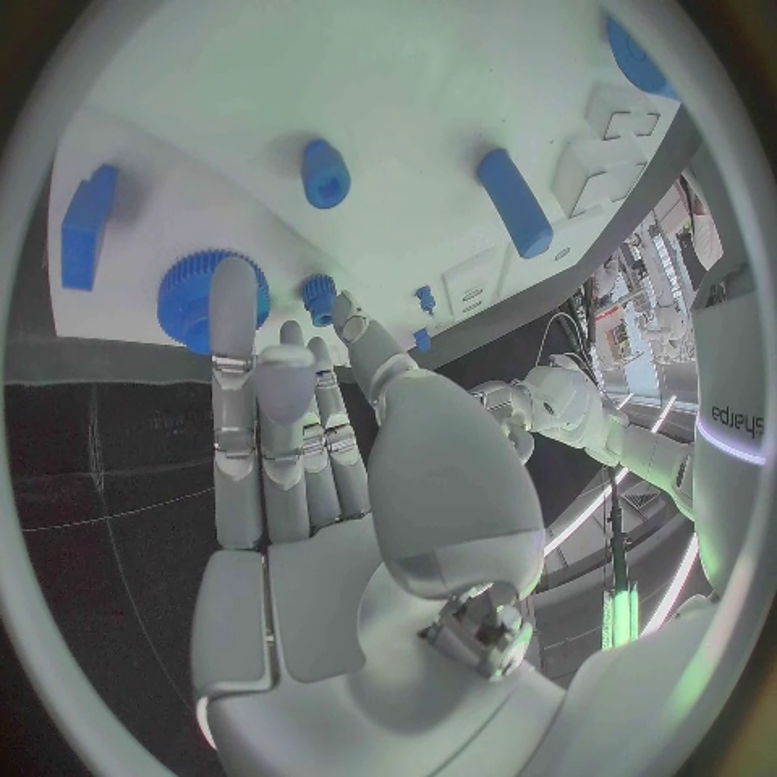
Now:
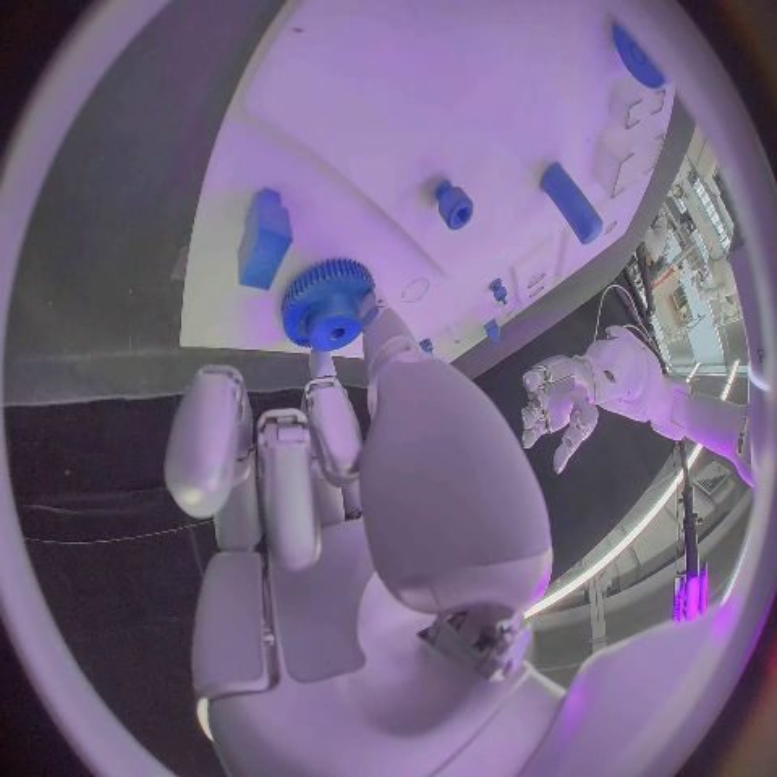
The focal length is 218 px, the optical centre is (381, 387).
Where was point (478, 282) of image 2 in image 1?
[400, 287]
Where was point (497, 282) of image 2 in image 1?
[425, 290]
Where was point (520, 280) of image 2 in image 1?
[453, 292]
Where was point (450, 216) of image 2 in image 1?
[314, 187]
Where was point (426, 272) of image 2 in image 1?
[325, 268]
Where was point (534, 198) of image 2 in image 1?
[468, 191]
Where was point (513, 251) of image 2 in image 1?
[443, 257]
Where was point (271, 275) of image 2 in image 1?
[91, 277]
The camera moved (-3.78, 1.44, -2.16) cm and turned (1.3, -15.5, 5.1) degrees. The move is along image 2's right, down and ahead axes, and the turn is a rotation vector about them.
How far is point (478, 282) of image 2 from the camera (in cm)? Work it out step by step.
Match in image 1: (400, 287)
Lens distortion: too large to triangulate
Depth: about 18.6 cm
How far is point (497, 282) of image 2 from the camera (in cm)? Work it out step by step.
Match in image 1: (425, 290)
Lens distortion: too large to triangulate
Depth: about 19.1 cm
